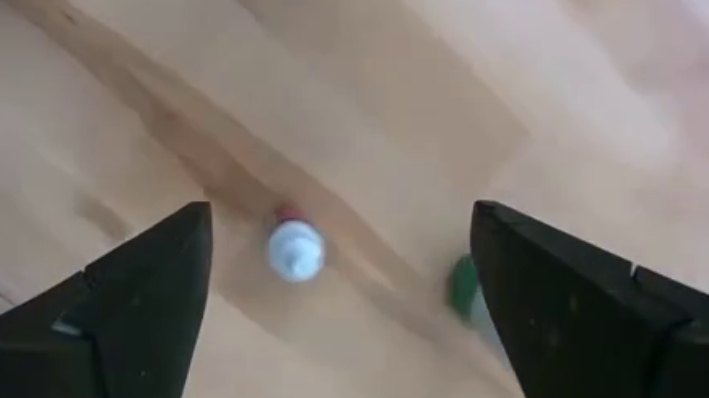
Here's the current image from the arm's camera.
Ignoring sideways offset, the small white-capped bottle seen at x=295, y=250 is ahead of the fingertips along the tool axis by 49 mm.
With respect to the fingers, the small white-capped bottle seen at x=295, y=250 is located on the left.
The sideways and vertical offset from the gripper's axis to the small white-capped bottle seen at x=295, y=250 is 14 mm to the left and 35 mm down.
